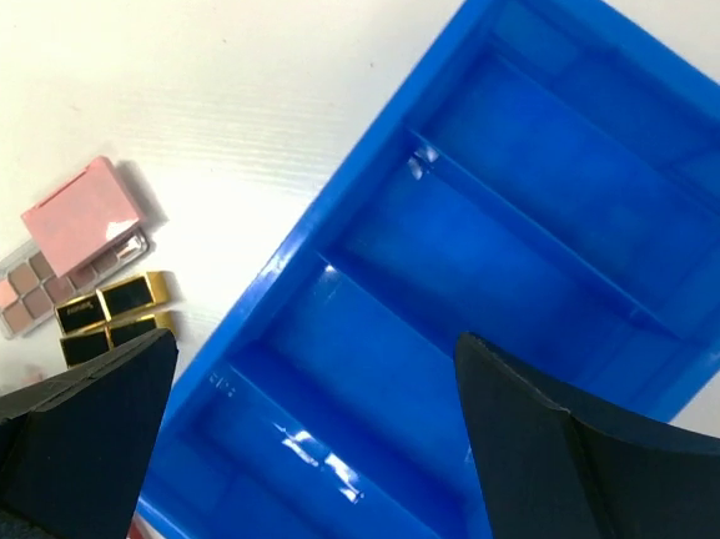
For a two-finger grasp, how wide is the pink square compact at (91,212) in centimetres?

about 5.2 centimetres

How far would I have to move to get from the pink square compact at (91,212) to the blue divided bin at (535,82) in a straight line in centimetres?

about 29.9 centimetres

